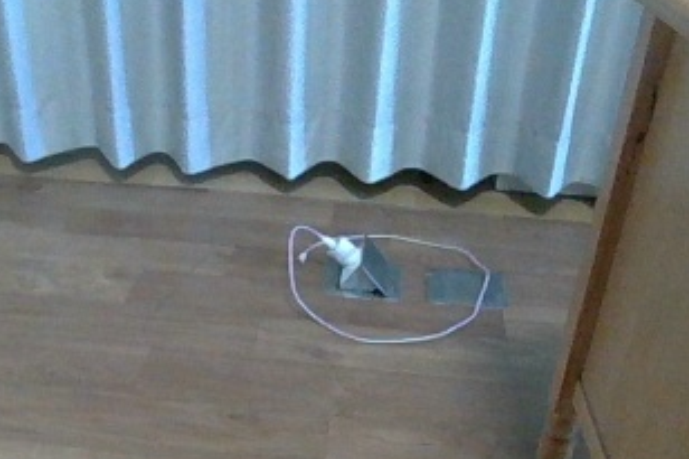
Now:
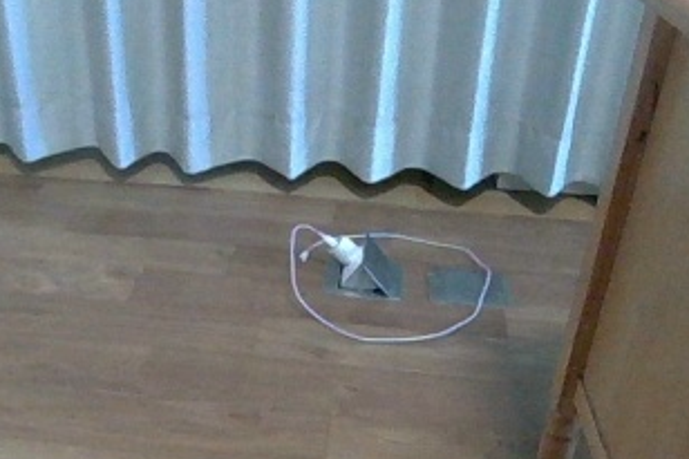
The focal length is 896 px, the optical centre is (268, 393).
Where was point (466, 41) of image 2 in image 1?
[465, 42]
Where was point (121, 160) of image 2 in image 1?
[120, 160]
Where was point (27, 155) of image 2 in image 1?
[27, 155]
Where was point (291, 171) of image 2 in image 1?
[290, 172]
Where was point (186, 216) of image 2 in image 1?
[184, 217]
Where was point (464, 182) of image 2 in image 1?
[462, 183]
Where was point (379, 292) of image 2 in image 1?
[377, 293]
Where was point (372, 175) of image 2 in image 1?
[371, 176]
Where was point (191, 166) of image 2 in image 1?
[190, 167]
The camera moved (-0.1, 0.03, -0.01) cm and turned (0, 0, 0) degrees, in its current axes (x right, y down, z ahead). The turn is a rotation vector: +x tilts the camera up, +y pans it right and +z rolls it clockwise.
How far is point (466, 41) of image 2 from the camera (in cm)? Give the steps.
In image 1: (465, 42)
Lens distortion: small
Corrected for the turn = (465, 42) rotated by (0, 0, 0) degrees = (465, 42)
Shift in x = 465 - 466 = -1 px, too small to triangulate
Depth by eye ~ 153.3 cm
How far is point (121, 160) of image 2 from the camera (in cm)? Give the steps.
In image 1: (120, 160)
Lens distortion: small
Corrected for the turn = (120, 160) rotated by (0, 0, 0) degrees = (120, 160)
Shift in x = 120 - 121 = -1 px, too small to triangulate
Depth by eye ~ 169.8 cm
